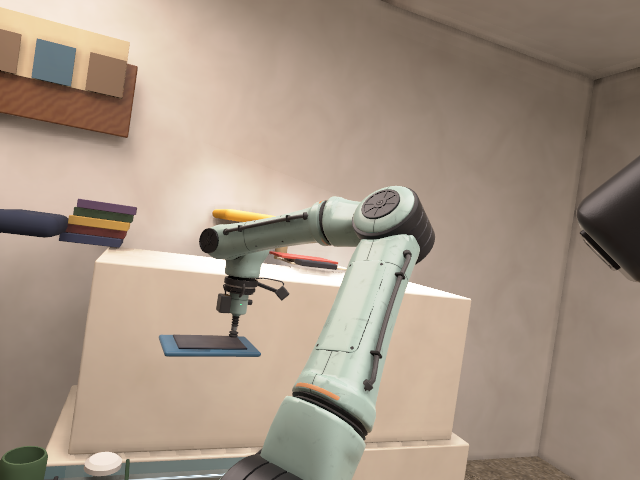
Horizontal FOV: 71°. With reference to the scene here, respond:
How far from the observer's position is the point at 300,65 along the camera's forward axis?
2.629 metres

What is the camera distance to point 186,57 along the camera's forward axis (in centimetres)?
240.0

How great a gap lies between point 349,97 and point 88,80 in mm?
1423

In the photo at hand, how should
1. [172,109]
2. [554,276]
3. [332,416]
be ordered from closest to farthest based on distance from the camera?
[332,416] < [172,109] < [554,276]

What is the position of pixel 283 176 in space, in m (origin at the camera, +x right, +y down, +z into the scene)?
(-0.213, -0.371, 2.634)

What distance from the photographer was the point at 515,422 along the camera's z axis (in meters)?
3.407

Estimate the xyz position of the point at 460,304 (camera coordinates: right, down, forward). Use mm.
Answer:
(601, 276, 1929)

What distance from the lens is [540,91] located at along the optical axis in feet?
10.812

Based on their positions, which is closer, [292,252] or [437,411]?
[437,411]

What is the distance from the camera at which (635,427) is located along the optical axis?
287.8 cm

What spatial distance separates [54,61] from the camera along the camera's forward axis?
81.80 inches

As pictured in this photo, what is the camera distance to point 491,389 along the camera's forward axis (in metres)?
3.302

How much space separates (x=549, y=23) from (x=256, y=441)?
113.01 inches

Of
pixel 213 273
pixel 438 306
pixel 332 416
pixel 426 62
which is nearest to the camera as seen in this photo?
pixel 332 416

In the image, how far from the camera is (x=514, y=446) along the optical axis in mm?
3418

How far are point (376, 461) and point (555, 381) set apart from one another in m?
2.309

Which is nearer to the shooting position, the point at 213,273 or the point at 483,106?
the point at 213,273

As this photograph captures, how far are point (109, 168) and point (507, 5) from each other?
7.944 ft

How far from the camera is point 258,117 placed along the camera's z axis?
2.559 metres

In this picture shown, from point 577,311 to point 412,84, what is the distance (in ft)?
6.806

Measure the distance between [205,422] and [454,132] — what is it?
2398 millimetres

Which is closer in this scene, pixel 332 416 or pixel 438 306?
pixel 332 416

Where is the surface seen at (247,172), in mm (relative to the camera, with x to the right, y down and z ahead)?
(-411, -383, 2556)
